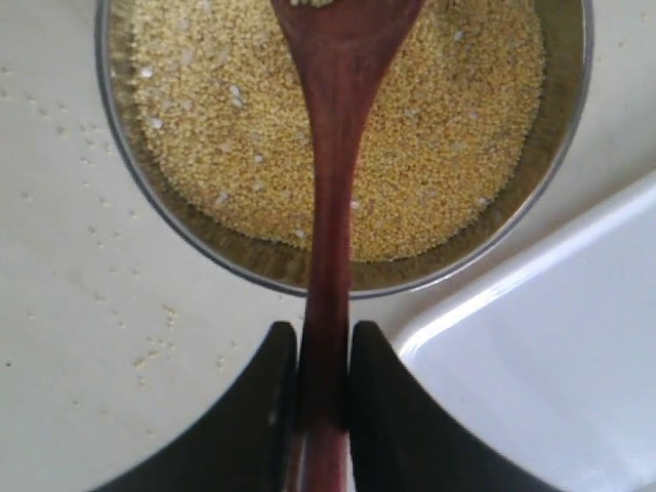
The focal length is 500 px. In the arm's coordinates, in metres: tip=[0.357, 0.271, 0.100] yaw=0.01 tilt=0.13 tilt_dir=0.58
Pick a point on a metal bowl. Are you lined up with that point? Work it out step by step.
Metal bowl: at (279, 267)
Spot straight below the gripper: (323, 358)
Offset right in the picture ~ -0.009 m
Offset up in the picture ~ 0.005 m
Picture right, in the arm's axes = (cos(yaw), sin(yaw)) = (cos(0.01), sin(0.01)) = (1.000, 0.010)
Picture up, in the arm's axes = (-sin(yaw), cos(yaw)) = (-0.010, 1.000)
Move = offset right * picture right + offset up * picture up = -0.009 * (1.000, 0.010) + 0.005 * (-0.010, 1.000) = (-0.009, 0.005) m
New position = tip + move = (0.357, 0.271) + (-0.009, 0.005) = (0.348, 0.276) m
Distance to move = sqrt((-0.009)**2 + 0.005**2) = 0.010 m
Lined up (within 0.02 m)? 0.010 < 0.02, so yes
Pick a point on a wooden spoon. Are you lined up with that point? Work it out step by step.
Wooden spoon: at (344, 43)
Spot straight below the gripper: (323, 358)
Offset right in the picture ~ 0.005 m
Offset up in the picture ~ 0.071 m
Picture right, in the arm's axes = (cos(yaw), sin(yaw)) = (cos(0.01), sin(0.01)) = (1.000, 0.010)
Picture up, in the arm's axes = (-sin(yaw), cos(yaw)) = (-0.010, 1.000)
Move = offset right * picture right + offset up * picture up = 0.005 * (1.000, 0.010) + 0.071 * (-0.010, 1.000) = (0.004, 0.071) m
New position = tip + move = (0.357, 0.271) + (0.004, 0.071) = (0.361, 0.342) m
Distance to move = sqrt(0.004**2 + 0.071**2) = 0.071 m
Lined up (within 0.02 m)? 0.071 >= 0.02, so no
